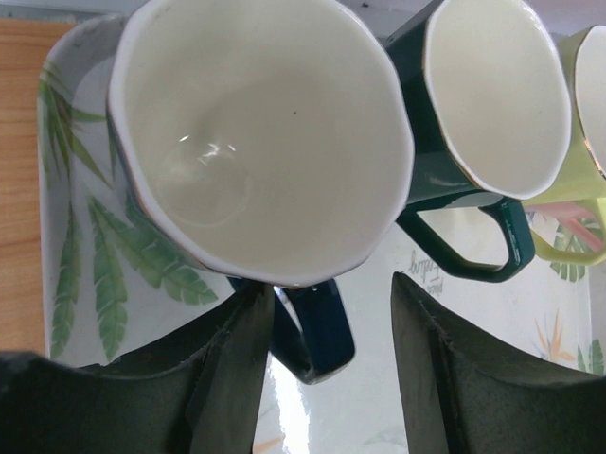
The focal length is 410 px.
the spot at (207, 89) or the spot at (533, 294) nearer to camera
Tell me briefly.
The spot at (207, 89), it seems.

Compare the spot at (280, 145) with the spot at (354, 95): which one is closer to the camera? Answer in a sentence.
Pretty sure it's the spot at (354, 95).

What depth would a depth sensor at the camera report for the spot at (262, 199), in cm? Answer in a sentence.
The camera is 16.1 cm from the spot at (262, 199).

